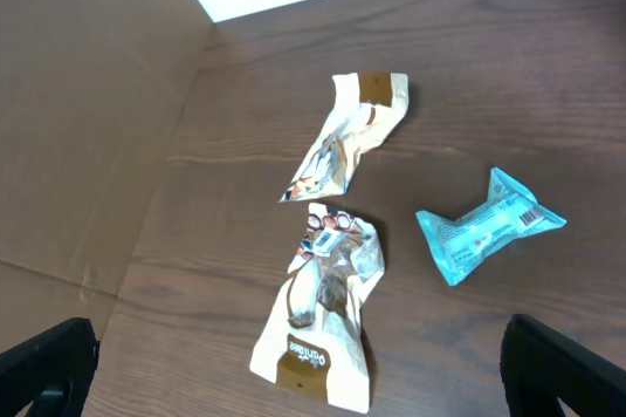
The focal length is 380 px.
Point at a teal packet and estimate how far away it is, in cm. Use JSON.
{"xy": [510, 218], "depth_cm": 37.6}
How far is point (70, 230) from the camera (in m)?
0.556
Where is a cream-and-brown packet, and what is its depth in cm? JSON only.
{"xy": [308, 356], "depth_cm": 42.2}
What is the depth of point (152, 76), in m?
0.684
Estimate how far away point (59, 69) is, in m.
0.536
